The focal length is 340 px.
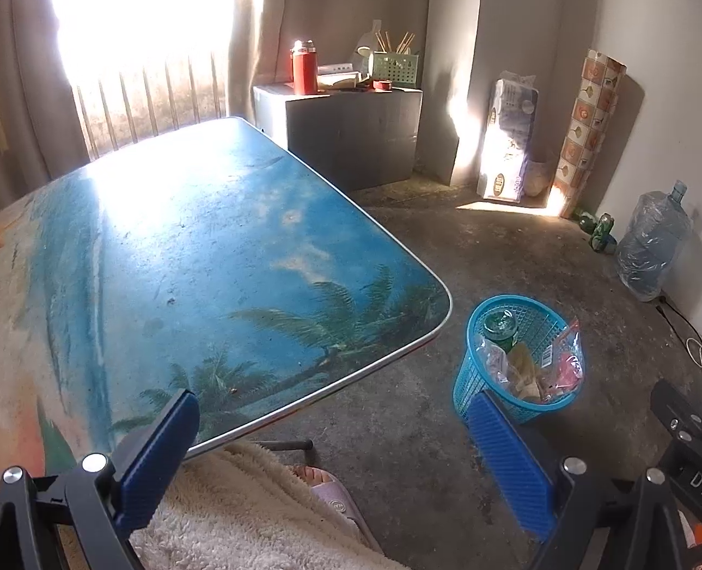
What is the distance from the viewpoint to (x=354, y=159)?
1167 mm

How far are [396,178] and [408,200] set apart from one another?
0.14 metres

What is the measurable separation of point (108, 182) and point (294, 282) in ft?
1.20

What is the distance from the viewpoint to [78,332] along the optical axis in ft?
0.65

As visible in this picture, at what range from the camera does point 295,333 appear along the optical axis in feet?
0.71

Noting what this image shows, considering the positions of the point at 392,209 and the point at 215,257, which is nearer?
the point at 215,257

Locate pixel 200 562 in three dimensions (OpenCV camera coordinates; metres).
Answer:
(-0.076, 0.144, 0.116)

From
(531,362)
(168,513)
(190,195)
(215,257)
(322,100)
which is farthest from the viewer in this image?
(322,100)

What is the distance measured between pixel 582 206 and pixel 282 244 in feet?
5.19

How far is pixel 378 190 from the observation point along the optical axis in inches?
51.02

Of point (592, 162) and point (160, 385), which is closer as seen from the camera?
point (160, 385)

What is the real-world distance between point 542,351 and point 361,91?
0.97m

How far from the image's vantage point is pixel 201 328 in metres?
0.21

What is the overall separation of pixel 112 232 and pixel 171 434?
30.7 cm

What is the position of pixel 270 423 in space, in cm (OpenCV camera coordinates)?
(-4.5, 7.8, 17.4)

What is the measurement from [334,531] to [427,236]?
1.01m

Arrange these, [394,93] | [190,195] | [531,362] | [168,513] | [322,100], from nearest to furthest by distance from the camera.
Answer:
[168,513]
[190,195]
[531,362]
[322,100]
[394,93]

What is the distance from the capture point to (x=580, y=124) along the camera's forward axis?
1.02m

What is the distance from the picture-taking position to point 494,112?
43.80 inches

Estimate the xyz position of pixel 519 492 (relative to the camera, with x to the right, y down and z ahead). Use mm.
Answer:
(46, 53, 68)

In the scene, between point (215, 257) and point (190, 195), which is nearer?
point (215, 257)

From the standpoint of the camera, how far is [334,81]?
3.228 ft

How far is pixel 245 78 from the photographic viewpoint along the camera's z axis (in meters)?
1.10
